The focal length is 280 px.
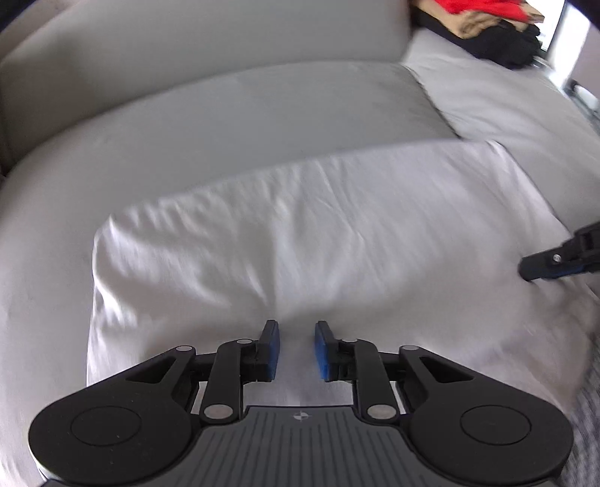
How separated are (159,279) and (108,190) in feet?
0.479

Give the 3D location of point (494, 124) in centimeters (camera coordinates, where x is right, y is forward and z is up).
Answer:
(26.2, 27.8, 19.2)

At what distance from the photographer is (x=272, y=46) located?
0.361m

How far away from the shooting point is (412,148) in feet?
0.846

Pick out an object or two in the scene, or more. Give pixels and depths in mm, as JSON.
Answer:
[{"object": "sofa cushions", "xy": [224, 105], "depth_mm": 299}, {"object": "white garment", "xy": [300, 239], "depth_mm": 197}]

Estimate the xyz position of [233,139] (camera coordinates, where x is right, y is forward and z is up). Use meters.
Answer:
(-0.072, 0.262, 0.129)

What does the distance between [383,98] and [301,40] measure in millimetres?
202

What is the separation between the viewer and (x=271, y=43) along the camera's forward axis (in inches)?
14.07

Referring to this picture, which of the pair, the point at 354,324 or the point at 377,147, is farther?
the point at 377,147

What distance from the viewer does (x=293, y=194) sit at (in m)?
0.221

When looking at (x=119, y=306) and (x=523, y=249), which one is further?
(x=523, y=249)

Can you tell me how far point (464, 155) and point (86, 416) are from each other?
358 millimetres

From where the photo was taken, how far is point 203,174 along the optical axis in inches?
9.31

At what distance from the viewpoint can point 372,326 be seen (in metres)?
0.165

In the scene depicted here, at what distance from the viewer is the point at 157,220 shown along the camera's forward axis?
207 mm

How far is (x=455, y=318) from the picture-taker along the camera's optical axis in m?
0.164

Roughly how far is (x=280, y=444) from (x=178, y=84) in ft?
1.664

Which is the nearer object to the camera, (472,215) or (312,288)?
(312,288)
